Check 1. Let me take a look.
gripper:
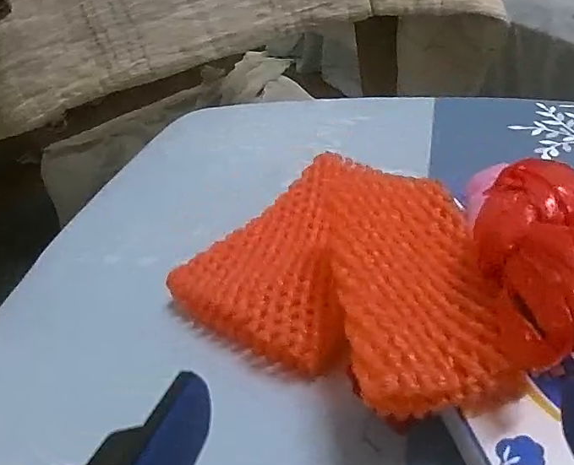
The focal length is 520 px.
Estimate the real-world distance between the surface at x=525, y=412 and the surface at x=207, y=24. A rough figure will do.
The surface at x=525, y=412 and the surface at x=207, y=24 sit about 57 cm from each other.
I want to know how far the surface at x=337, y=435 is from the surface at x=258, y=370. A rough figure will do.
The surface at x=337, y=435 and the surface at x=258, y=370 sit about 5 cm from each other.
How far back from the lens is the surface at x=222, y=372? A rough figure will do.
From the lens, the surface at x=222, y=372 is about 25 cm away.
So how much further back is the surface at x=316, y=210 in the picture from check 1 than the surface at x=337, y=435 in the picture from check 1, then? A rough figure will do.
The depth offset of the surface at x=316, y=210 in the picture from check 1 relative to the surface at x=337, y=435 in the picture from check 1 is 10 cm.
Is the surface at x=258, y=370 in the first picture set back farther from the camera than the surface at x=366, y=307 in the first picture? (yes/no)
Yes.
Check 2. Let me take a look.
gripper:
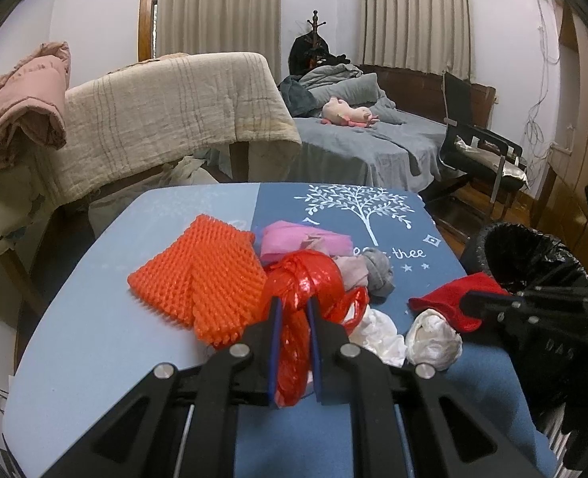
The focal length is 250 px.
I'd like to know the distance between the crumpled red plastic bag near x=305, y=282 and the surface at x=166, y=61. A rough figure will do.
From the crumpled red plastic bag near x=305, y=282 to the surface at x=166, y=61 it is 63 cm.
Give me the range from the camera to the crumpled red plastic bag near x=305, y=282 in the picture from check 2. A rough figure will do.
The crumpled red plastic bag near x=305, y=282 in the picture from check 2 appears at a camera distance of 13 cm.
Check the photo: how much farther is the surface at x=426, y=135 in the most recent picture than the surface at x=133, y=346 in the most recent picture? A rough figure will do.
The distance from the camera to the surface at x=426, y=135 in the most recent picture exceeds that to the surface at x=133, y=346 in the most recent picture by 111 cm.
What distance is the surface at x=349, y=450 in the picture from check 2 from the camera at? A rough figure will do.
By my estimate, the surface at x=349, y=450 in the picture from check 2 is 12 cm from the camera.
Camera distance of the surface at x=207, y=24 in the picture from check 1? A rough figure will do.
Looking through the camera, the surface at x=207, y=24 in the picture from check 1 is about 60 cm away.
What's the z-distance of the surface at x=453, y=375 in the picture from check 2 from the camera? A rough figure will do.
Looking through the camera, the surface at x=453, y=375 in the picture from check 2 is about 16 cm away.
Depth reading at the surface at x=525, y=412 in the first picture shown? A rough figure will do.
The camera depth at the surface at x=525, y=412 in the first picture shown is 16 cm.
